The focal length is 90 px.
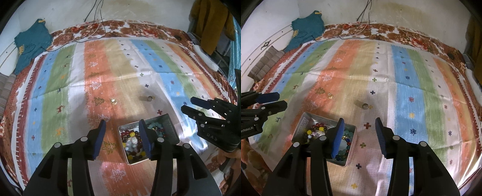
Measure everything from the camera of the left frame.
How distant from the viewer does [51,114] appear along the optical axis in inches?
9.68

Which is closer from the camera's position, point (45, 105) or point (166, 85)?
point (45, 105)

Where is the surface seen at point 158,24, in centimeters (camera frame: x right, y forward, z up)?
(42.5, 76.4, 87.8)

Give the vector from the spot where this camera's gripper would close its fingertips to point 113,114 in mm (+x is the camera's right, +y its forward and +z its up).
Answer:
(-26, 148, -12)

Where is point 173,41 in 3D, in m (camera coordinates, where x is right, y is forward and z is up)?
(0.534, 0.712, 0.604)

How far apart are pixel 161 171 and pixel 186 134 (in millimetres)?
291

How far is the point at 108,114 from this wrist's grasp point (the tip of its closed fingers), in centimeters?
15.1

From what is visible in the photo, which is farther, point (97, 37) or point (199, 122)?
point (97, 37)

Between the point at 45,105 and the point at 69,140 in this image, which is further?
the point at 45,105

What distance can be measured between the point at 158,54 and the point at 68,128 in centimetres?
60.3

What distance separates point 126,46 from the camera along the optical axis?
0.506m

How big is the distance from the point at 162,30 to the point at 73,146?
3.774 ft

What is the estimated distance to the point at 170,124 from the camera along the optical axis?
217 mm

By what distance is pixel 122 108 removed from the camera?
295 millimetres

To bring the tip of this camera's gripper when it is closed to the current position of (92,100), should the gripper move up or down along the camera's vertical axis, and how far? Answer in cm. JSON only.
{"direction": "up", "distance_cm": 3.0}

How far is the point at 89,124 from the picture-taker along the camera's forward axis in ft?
0.808

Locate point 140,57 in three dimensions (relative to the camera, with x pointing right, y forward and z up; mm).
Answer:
(101, 454, 225)

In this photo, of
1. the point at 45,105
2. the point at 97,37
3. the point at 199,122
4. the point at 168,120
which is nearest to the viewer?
the point at 199,122

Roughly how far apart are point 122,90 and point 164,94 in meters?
0.167

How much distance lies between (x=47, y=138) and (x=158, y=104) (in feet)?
1.293

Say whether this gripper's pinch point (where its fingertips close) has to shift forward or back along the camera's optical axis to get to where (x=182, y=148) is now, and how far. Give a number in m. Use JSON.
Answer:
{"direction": "back", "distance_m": 0.068}

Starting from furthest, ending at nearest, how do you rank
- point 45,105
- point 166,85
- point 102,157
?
point 166,85, point 45,105, point 102,157

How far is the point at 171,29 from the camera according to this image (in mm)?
775

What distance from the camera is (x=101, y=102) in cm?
29.5

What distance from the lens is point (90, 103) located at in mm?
285

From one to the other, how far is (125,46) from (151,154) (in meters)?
0.581

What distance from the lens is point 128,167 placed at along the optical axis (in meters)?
0.196
